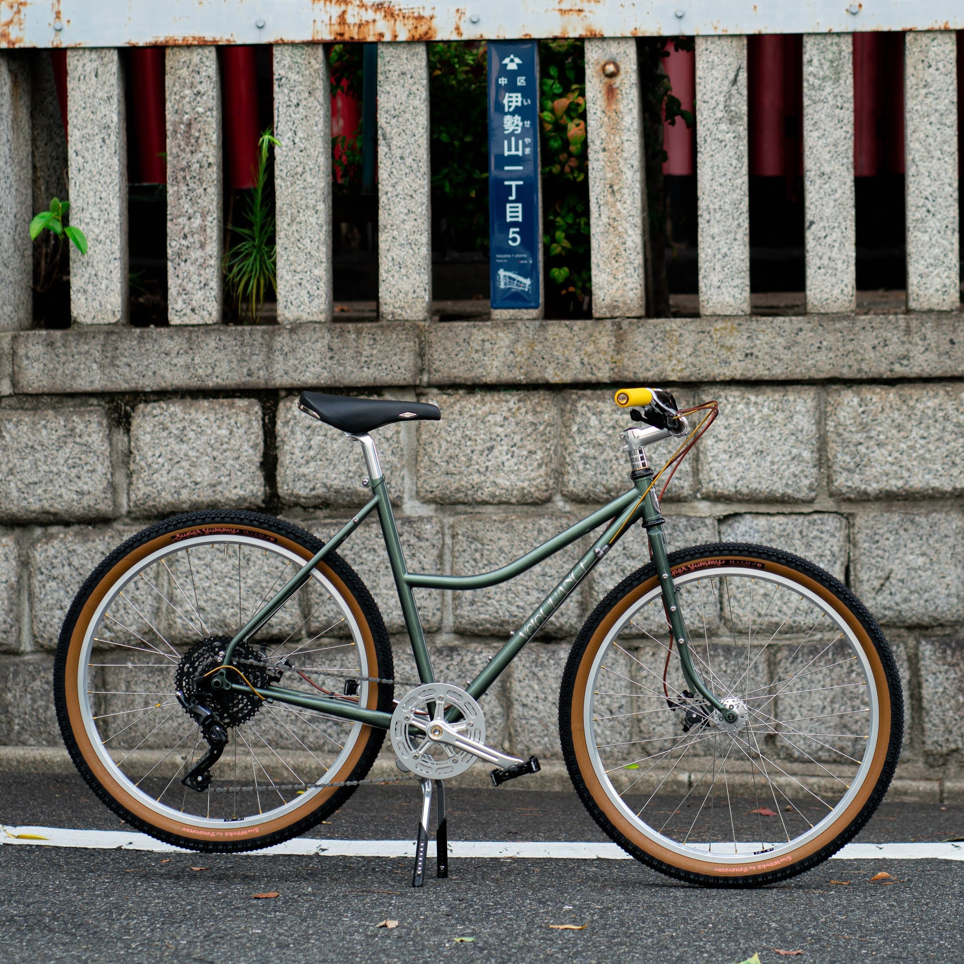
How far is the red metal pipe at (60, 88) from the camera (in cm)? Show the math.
Edges: (63, 49), (66, 138)
Real size ≈ 38.7 cm
Size in pixels = √((66 − 63)² + (138 − 49)²) = 89 px
Focal length ≈ 2310 px
Distance from the camera = focal length × real size / size in pixels = 2310 × 38.7 / 89 = 1004.5 cm
